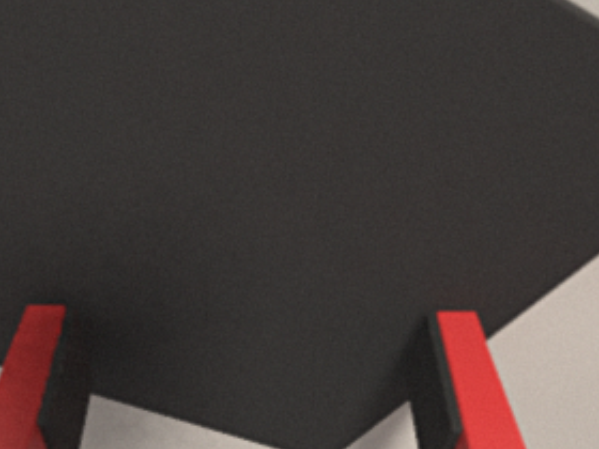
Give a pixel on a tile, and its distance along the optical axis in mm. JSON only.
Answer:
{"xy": [223, 116], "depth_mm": 83}

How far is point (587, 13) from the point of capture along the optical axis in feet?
0.257

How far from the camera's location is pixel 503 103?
8.3 centimetres

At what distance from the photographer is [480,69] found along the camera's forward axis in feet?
0.262

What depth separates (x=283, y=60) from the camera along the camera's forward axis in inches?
3.09
